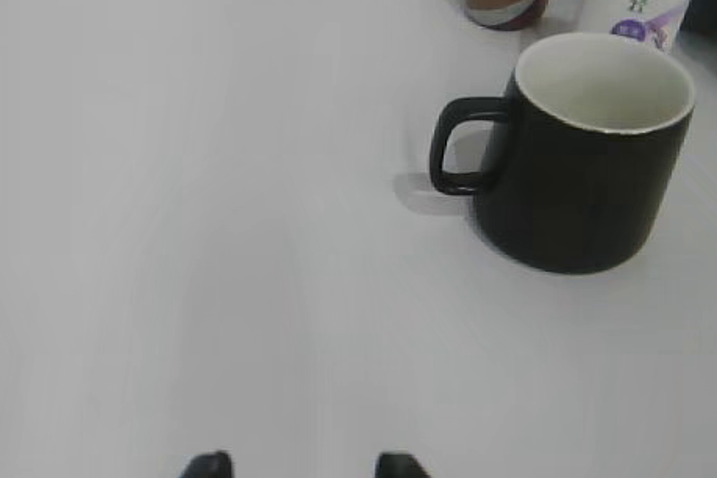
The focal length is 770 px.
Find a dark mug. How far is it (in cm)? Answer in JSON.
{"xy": [549, 149], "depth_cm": 35.3}
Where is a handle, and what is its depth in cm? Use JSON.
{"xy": [467, 110], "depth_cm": 38.1}
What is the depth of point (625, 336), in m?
0.362
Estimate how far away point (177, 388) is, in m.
0.345
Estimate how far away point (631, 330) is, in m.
0.364
